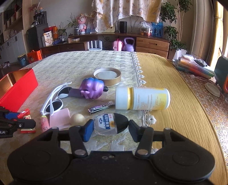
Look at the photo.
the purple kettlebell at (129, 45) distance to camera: 144.9cm
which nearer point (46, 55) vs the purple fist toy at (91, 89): The purple fist toy at (91, 89)
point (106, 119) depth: 13.1cm
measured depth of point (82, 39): 165.2cm
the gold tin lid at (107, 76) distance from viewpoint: 28.1cm
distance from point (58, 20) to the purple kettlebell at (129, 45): 166.7cm
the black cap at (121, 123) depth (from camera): 12.8cm
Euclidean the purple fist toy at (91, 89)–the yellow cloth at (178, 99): 21.4cm
